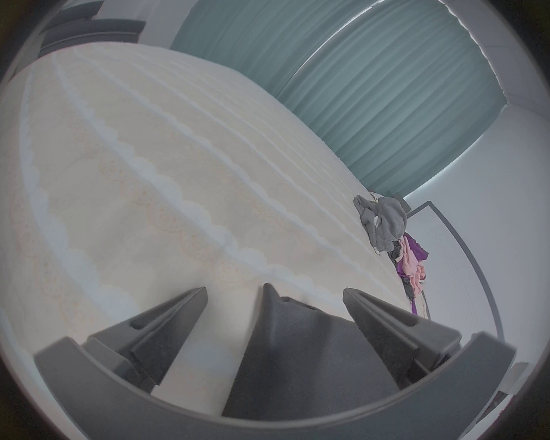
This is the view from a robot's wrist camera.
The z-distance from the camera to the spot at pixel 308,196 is 9.5 inches.
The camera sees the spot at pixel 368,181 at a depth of 56.9 inches.
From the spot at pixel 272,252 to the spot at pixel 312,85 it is 62.3 inches.
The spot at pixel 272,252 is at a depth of 5.1 inches.
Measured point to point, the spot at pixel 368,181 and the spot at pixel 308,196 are 62.6 inches apart.
